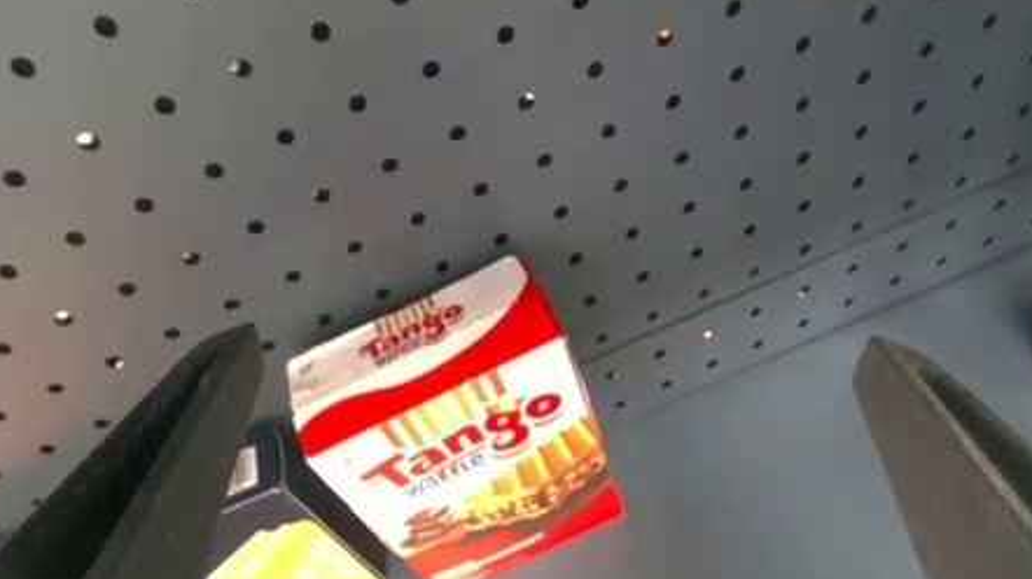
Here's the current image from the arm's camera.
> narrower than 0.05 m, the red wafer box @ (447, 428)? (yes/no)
No.
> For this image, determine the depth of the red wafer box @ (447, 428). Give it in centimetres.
27.5 cm or so.
